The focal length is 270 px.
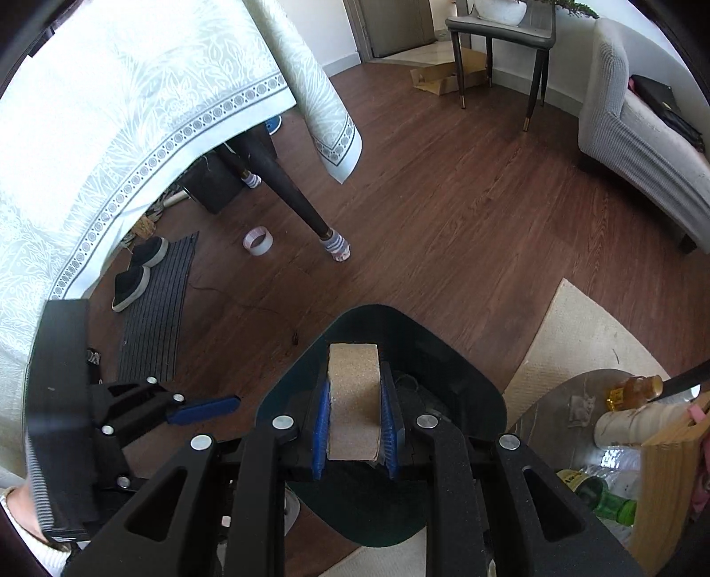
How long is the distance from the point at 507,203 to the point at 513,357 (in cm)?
43.4

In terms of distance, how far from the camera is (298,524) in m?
0.431

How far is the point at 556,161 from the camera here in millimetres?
678

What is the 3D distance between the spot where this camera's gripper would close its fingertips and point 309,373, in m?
0.206

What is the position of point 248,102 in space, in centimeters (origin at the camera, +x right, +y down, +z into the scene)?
(-11.7, -21.8, 22.6)

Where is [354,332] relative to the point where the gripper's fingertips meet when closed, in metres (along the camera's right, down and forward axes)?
(-0.001, 0.005, 0.211)

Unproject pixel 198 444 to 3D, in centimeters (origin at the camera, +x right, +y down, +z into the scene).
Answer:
(-4.6, 4.2, 6.2)

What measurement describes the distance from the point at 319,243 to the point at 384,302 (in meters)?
0.255

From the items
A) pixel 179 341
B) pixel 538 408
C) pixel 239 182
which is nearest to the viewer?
pixel 538 408

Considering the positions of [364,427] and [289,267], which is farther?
[289,267]

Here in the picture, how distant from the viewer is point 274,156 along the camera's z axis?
3.236 ft

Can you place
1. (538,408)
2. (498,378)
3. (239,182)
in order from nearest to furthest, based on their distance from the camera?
(538,408) < (498,378) < (239,182)

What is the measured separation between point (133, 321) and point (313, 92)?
3.395ft

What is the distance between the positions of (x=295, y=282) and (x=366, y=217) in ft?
0.857

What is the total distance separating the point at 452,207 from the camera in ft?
2.240

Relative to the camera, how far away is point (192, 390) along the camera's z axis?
625mm

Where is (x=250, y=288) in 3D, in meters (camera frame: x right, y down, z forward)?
(-0.288, -0.030, 0.718)

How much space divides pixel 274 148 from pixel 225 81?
89.6cm

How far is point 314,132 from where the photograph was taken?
0.321 metres

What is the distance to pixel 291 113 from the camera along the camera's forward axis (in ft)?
3.895

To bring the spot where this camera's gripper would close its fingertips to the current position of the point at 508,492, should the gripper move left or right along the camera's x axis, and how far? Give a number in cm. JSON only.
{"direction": "right", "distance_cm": 3.8}

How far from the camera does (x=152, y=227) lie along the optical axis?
102.8 centimetres

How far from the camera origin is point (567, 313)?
48.7cm

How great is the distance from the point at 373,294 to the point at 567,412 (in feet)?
1.556

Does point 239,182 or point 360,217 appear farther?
point 239,182

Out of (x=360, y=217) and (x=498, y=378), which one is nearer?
(x=498, y=378)

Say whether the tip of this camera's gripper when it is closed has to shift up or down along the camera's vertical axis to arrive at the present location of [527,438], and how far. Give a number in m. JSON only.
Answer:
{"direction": "down", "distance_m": 0.174}
